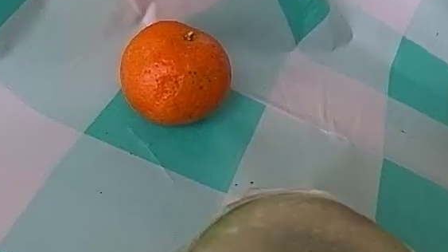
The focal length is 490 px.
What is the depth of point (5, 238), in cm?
12.8
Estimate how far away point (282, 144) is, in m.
0.198
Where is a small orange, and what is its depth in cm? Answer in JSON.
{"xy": [173, 71], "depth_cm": 16.3}
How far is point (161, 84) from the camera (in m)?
0.163
